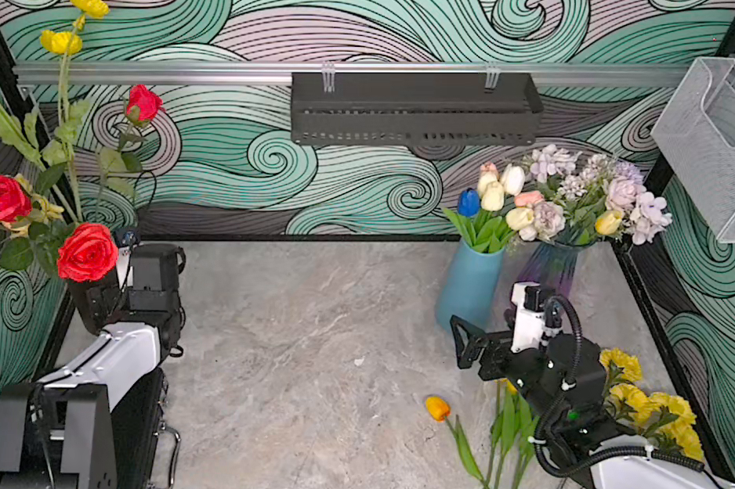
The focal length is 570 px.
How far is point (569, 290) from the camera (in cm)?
103.8
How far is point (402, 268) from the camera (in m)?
1.197
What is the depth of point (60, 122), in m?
0.878
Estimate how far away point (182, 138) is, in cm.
110.0
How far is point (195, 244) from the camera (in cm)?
124.3
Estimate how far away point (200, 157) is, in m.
1.138
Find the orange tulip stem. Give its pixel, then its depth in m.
(437, 408), 0.951 m
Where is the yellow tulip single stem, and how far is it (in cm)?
(506, 423), 94.2 cm
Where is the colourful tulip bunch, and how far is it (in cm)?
(498, 204), 86.0 cm
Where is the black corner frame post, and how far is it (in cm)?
(656, 183), 114.2 cm
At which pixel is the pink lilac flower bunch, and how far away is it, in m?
(577, 195), 0.898 m
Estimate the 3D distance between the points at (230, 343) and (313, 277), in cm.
22.8
